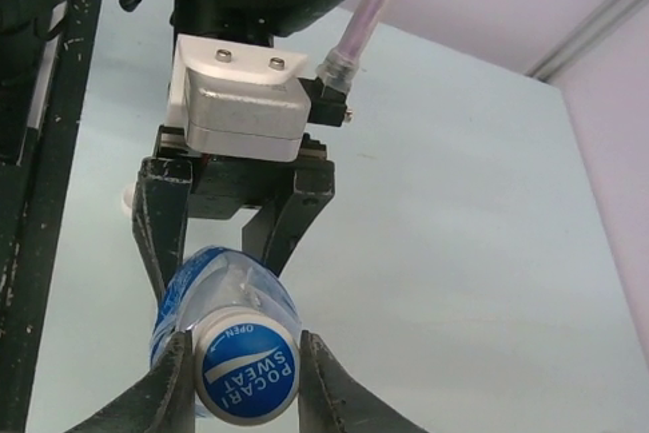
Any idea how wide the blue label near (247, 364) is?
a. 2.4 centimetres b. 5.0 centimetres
a
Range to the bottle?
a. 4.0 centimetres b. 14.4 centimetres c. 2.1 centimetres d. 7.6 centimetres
b
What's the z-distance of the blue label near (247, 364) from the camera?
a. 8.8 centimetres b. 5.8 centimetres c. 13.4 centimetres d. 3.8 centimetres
c
